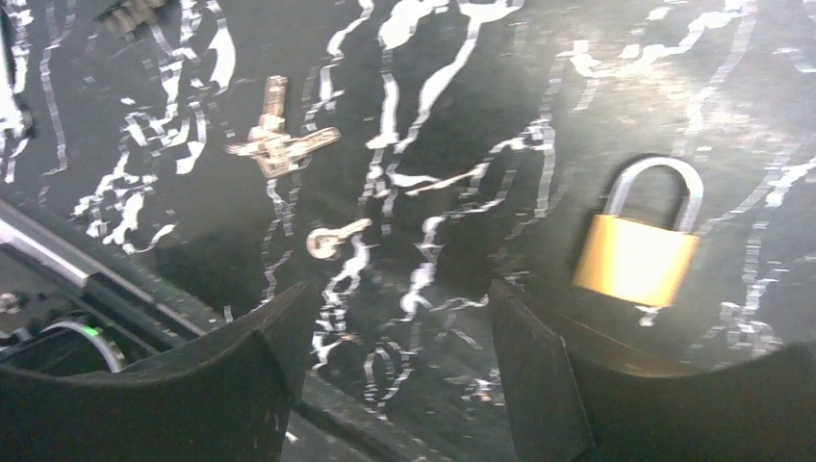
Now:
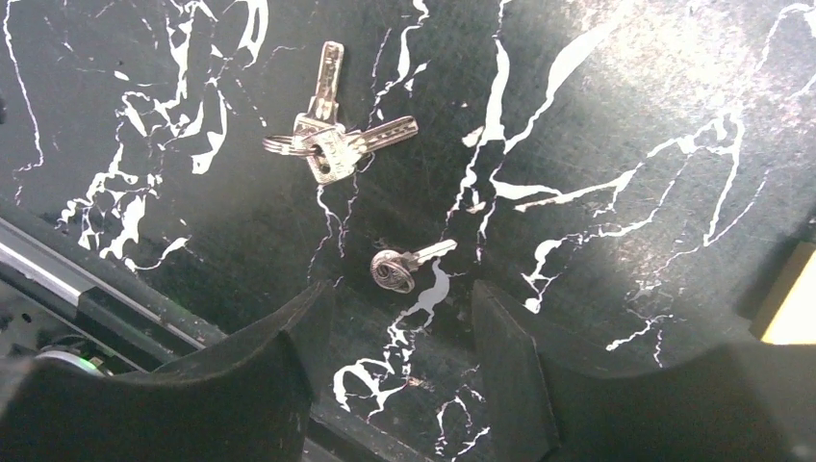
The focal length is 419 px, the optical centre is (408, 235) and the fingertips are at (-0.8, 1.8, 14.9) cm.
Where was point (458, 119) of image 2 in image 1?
[365, 129]
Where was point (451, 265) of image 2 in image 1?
[369, 238]
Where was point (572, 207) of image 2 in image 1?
[446, 191]
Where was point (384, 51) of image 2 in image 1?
[312, 82]
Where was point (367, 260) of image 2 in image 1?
[306, 236]
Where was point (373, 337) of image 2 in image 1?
[313, 300]
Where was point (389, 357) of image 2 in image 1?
[326, 317]
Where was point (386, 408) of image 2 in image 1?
[327, 361]
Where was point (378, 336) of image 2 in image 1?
[317, 299]
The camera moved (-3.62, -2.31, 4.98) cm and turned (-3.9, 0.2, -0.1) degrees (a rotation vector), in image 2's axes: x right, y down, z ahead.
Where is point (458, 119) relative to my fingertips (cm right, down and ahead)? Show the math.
In image 1: (365, 129)
Lens distortion: small
Without the rotation = (365, 129) rotated by (3.9, -0.2, 0.1) degrees = (363, 98)
Parallax in x = 363 - 458 = -95 px
Pixels from centre = 363 - 408 = -45 px
Depth = (focal length * move right - pixels from centre * move ahead) / parallax = (419 * (-3.62) - (-45) * 4.98) / (-95) = (-1516.78 - (-224.1)) / (-95) = -1292.68 / (-95) = 13.6 cm
Right of the camera = (x - centre x) * depth / focal length = (458 - 408) * 13.6 / 419 = 1.6 cm
Down from the camera = (y - centre y) * depth / focal length = (119 - 235) * 13.6 / 419 = -3.8 cm
Offset = (right, down, depth) - fingertips = (1.6, -3.8, 13.6) - (-0.8, 1.8, 14.9) = (2.4, -5.6, -1.3) cm
Between the fingers? no
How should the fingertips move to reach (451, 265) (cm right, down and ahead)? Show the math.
In image 1: (369, 238)
Lens distortion: small
Without the rotation = (369, 238) rotated by (3.9, -0.2, 0.1) degrees = (367, 209)
Parallax in x = 367 - 451 = -84 px
Pixels from centre = 367 - 408 = -41 px
Depth = (focal length * move right - pixels from centre * move ahead) / parallax = (419 * (-3.62) - (-41) * 4.98) / (-84) = (-1516.78 - (-204.18)) / (-84) = -1312.6 / (-84) = 15.6 cm
Right of the camera = (x - centre x) * depth / focal length = (451 - 408) * 15.6 / 419 = 1.6 cm
Down from the camera = (y - centre y) * depth / focal length = (265 - 235) * 15.6 / 419 = 1.1 cm
Offset = (right, down, depth) - fingertips = (1.6, 1.1, 15.6) - (-0.8, 1.8, 14.9) = (2.4, -0.7, 0.7) cm
Between the fingers? maybe
